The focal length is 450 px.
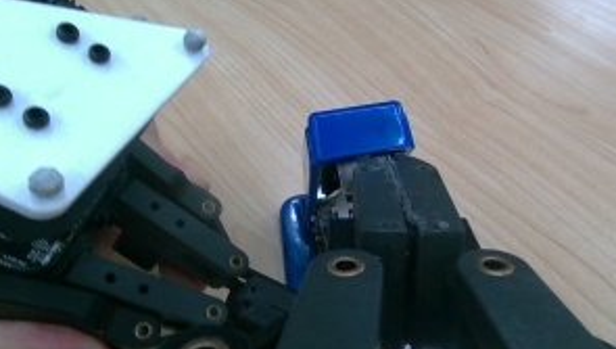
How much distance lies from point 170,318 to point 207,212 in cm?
3.8

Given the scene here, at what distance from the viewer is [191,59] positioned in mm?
116

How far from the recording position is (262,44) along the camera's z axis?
1.110 feet

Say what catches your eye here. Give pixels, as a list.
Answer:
- raised lid (358, 130)

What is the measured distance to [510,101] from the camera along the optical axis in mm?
286

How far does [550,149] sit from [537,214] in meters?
0.052

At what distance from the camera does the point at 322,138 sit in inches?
4.85

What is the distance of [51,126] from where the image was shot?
0.092 m

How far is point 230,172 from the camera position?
0.261 m

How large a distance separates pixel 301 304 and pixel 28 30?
8.0cm

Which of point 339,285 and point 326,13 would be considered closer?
point 339,285

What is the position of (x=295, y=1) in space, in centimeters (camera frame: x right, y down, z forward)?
(-0.9, -14.3, 37.6)

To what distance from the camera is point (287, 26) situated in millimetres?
353

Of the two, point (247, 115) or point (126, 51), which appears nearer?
point (126, 51)

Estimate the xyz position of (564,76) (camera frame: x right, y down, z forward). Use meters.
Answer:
(0.180, -0.069, 0.299)

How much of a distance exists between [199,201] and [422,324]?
0.352 ft

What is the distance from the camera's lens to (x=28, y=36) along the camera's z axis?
0.317 feet

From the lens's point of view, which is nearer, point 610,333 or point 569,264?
point 610,333
